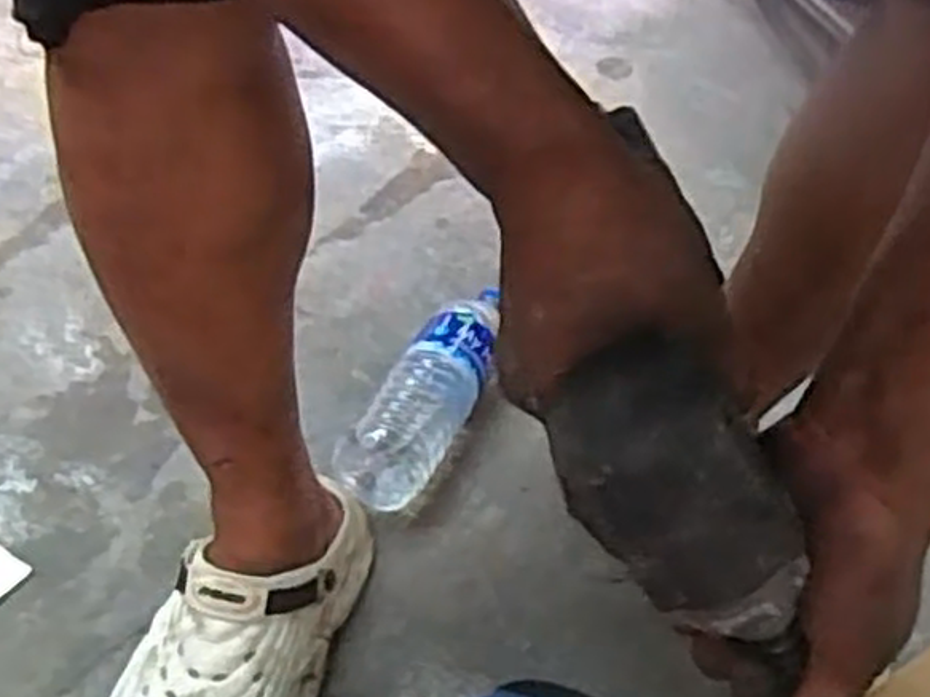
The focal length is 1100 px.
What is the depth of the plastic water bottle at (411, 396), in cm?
94.6
